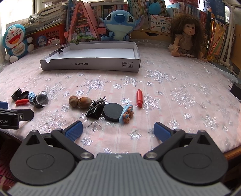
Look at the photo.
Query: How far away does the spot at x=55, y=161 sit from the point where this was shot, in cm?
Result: 4.6 cm
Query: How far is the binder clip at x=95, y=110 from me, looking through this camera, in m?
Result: 0.160 m
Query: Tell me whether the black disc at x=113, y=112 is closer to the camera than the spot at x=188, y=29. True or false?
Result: True
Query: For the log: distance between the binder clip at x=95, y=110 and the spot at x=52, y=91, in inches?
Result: 4.9 in
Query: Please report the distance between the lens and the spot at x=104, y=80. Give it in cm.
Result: 24.8 cm
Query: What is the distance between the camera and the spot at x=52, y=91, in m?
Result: 0.213 m
